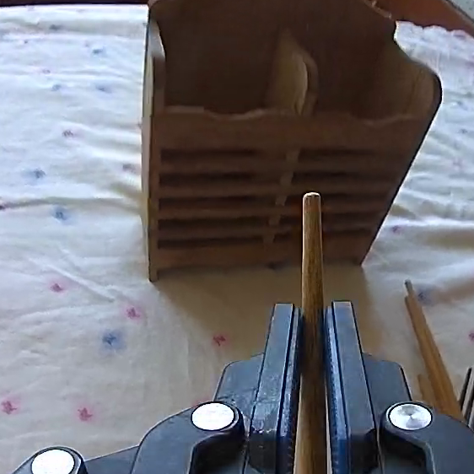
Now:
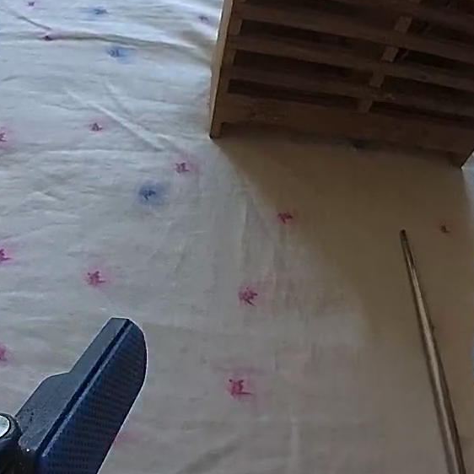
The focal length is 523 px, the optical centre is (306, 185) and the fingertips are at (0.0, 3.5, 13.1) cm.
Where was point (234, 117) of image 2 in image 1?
[166, 264]
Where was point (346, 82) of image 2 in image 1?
[250, 225]
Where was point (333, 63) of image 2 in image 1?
[237, 215]
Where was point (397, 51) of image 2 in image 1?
[286, 197]
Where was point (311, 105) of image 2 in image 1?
[226, 246]
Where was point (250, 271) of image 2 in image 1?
[198, 389]
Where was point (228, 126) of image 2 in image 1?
[162, 271]
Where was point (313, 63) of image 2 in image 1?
[221, 218]
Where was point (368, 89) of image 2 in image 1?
[269, 227]
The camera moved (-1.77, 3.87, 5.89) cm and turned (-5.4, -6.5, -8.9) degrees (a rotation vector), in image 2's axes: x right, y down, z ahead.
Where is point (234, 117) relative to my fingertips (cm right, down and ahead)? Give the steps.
Same point in image 1: (166, 264)
Lens distortion: small
Corrected for the turn = (166, 264) rotated by (5.4, 6.5, 8.9) degrees = (222, 196)
Parallax in y = 196 - 117 = 79 px
Pixels from centre = 196 - 185 = 11 px
Depth = (focal length × move down - pixels from centre × move ahead) / parallax = (523 × 3.87 - 11 × 5.89) / 79 = (2024.01 - 64.79) / 79 = 1959.22 / 79 = 24.8 cm
Right of the camera = (x - centre x) × depth / focal length = (234 - 306) × 24.8 / 523 = -3.4 cm
Down from the camera = (y - centre y) × depth / focal length = (117 - 185) × 24.8 / 523 = -3.2 cm
Offset = (right, down, depth) - fingertips = (-3.4, -3.2, 24.8) - (0.0, 3.5, 13.1) = (-3.4, -6.7, 11.7) cm
Between the fingers? no
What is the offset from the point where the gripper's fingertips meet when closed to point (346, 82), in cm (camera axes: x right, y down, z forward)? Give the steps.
Same point in image 1: (250, 225)
Lens distortion: small
Corrected for the turn = (250, 225) rotated by (5.4, 6.5, 8.9) degrees = (308, 171)
Parallax in y = 171 - 82 = 89 px
Pixels from centre = 171 - 185 = -14 px
Depth = (focal length × move down - pixels from centre × move ahead) / parallax = (523 × 3.87 - (-14) × 5.89) / 89 = (2024.01 - (-82.46)) / 89 = 2106.47 / 89 = 23.7 cm
Right of the camera = (x - centre x) × depth / focal length = (346 - 306) × 23.7 / 523 = 1.8 cm
Down from the camera = (y - centre y) × depth / focal length = (82 - 185) × 23.7 / 523 = -4.7 cm
Offset = (right, down, depth) - fingertips = (1.8, -4.7, 23.7) - (0.0, 3.5, 13.1) = (1.8, -8.2, 10.6) cm
Between the fingers? no
